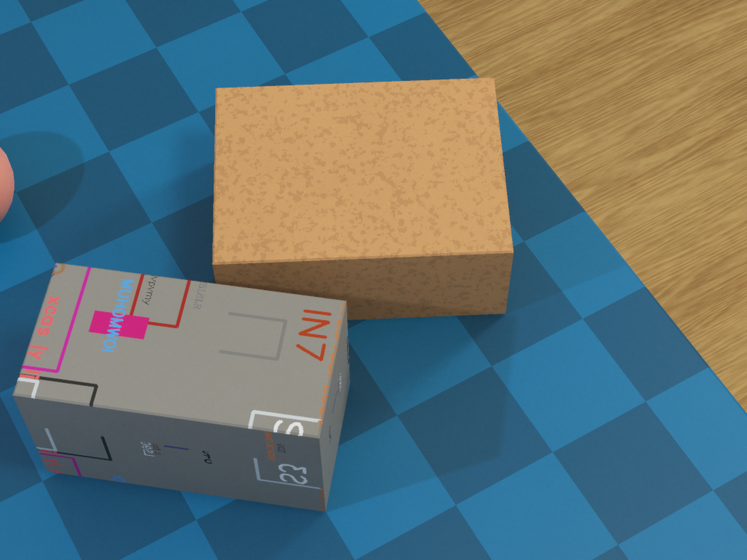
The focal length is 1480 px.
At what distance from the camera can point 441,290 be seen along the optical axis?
676mm

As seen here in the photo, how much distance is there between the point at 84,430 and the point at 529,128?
1.28 m

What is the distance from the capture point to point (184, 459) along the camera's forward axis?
62.0 cm

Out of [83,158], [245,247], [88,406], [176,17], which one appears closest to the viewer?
[88,406]

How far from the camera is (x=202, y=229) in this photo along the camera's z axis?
2.375ft

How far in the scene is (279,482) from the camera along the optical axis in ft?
2.05

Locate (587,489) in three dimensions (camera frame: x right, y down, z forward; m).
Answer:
(0.094, 0.092, 0.649)

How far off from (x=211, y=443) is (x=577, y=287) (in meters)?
0.20

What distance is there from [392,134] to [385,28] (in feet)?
0.41

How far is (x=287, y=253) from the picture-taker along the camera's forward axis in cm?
65.1

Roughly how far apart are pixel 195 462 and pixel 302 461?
1.93 inches

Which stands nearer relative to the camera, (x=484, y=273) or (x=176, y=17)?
(x=484, y=273)

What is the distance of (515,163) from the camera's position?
2.441 feet

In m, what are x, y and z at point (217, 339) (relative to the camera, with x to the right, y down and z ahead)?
(-0.064, 0.024, 0.605)

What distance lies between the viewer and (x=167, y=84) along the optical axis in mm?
773

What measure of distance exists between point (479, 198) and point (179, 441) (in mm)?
175

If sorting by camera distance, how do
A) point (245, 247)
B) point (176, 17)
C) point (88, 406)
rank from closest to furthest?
point (88, 406) → point (245, 247) → point (176, 17)

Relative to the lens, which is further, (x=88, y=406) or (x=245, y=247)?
(x=245, y=247)

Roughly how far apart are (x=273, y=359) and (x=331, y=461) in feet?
0.21

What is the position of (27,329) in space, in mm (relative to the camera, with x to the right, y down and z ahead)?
(-163, 24, 694)

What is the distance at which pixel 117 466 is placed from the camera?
0.64 meters

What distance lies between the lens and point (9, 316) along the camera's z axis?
2.291 ft
